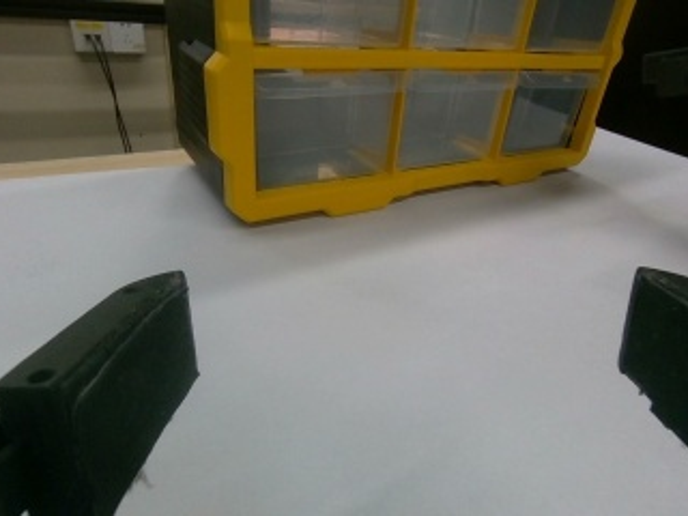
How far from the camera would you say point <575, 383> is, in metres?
0.229 m
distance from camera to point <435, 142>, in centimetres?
39.9 cm
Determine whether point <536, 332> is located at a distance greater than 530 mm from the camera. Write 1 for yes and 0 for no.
0
